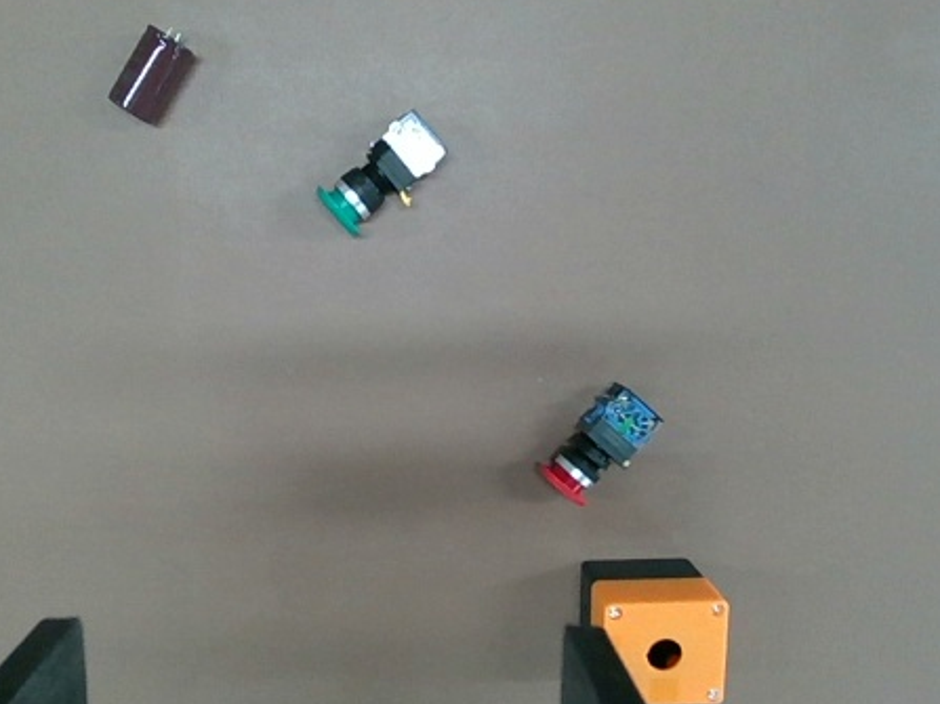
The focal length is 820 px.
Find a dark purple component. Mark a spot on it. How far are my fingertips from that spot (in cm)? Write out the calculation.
Where the fingertips would meet: pixel (330, 641), depth ≈ 16.4 cm
Dark purple component: pixel (160, 59), depth ≈ 48.0 cm
Ahead = object depth − fingertip depth = 48.0 − 16.4 = 31.6 cm
Right of the fingertips ≈ -12.1 cm
Down from the fingertips ≈ -22.9 cm
Distance = √(ahead² + right² + down²) = √(31.6² + (-12.1)² + (-22.9)²) = 40.9 cm
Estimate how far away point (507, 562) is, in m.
0.56
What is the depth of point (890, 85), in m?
0.50
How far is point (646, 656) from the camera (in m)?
0.51
